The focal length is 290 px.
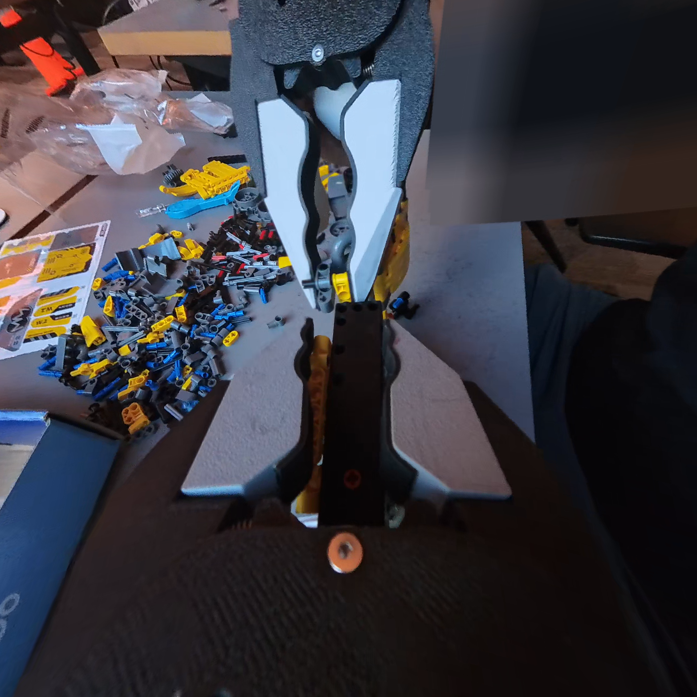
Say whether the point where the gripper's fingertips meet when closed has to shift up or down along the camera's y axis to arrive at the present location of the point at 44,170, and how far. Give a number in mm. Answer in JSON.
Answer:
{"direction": "up", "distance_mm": 260}

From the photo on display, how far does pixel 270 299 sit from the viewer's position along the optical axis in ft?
0.93

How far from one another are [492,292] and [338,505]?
240 millimetres

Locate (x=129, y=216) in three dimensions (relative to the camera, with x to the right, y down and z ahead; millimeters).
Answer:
(-278, -167, 372)

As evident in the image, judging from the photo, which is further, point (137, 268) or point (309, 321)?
point (137, 268)

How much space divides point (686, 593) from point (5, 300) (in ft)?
2.08

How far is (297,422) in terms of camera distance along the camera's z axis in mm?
79

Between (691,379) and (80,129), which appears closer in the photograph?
(691,379)

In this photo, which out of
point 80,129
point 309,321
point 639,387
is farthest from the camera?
point 80,129

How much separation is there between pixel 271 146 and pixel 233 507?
0.16 m

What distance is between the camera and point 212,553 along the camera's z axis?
50 millimetres

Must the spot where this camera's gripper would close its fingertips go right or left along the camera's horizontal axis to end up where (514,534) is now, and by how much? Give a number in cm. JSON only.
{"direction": "right", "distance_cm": 3.2}

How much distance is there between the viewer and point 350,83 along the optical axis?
0.14 metres

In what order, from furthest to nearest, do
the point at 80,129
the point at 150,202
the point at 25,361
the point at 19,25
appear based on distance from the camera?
the point at 19,25 → the point at 150,202 → the point at 80,129 → the point at 25,361

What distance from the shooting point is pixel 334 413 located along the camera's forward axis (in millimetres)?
123

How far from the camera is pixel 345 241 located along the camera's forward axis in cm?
16.0

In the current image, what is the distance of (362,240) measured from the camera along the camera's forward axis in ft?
0.48

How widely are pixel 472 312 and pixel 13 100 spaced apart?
525 millimetres

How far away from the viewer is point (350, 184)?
1.156ft

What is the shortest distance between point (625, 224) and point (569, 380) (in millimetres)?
212

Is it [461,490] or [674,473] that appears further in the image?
[674,473]

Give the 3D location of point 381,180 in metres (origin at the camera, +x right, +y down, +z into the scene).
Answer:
(0.015, -0.077, 0.135)

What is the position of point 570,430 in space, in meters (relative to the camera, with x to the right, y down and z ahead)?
(0.216, 0.080, 0.285)

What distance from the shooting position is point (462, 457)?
7.0 centimetres

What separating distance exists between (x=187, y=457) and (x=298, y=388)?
0.03 meters

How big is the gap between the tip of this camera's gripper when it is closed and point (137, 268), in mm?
278

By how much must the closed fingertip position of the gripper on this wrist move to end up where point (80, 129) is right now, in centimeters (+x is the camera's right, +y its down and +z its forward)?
(-29.1, -22.3, 16.5)
